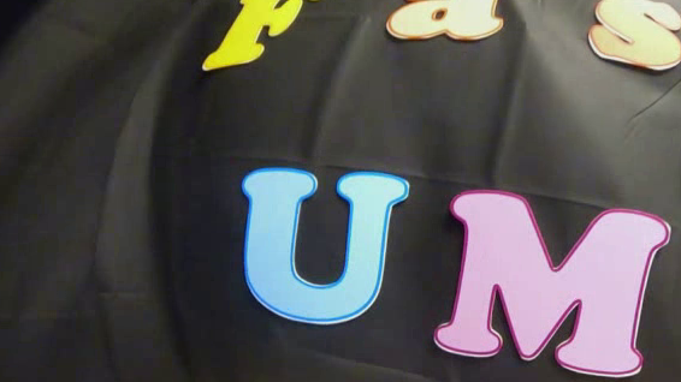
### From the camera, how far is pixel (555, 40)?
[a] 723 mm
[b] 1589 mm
a

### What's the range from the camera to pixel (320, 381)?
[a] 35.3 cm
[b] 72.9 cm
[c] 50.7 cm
b

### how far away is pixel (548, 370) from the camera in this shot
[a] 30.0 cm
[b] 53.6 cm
b

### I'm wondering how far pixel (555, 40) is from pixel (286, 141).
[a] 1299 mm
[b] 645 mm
b

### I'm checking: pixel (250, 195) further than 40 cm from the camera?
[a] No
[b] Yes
b

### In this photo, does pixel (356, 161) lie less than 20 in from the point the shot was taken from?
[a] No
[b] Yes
a

